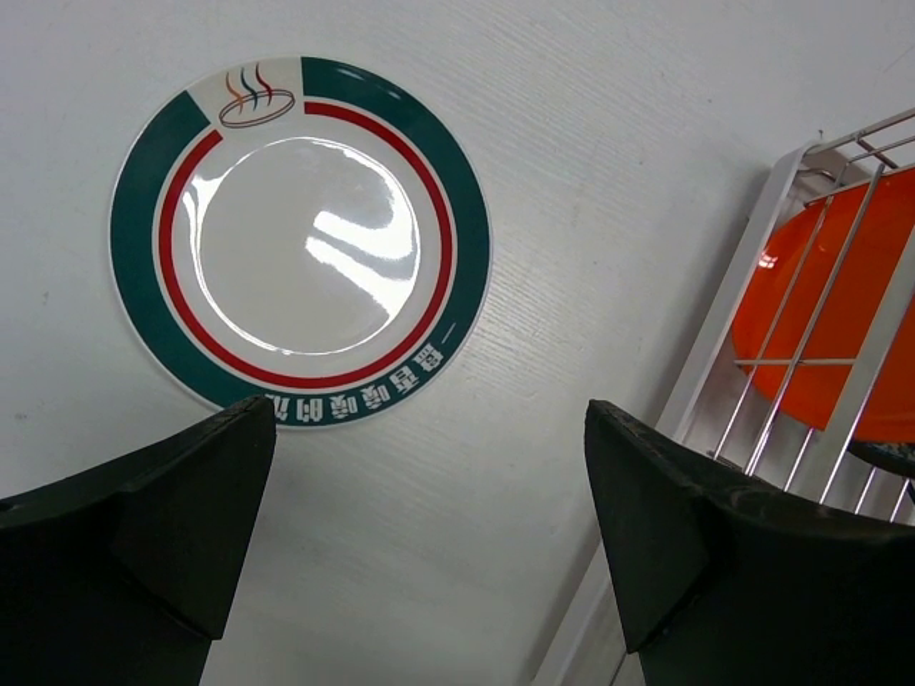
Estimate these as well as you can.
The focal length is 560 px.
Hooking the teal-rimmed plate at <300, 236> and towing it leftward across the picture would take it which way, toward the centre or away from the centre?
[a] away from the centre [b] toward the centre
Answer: [a] away from the centre
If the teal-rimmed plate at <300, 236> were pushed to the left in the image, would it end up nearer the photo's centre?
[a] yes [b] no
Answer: [b] no
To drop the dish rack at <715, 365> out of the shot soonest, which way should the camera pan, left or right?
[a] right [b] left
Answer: [b] left
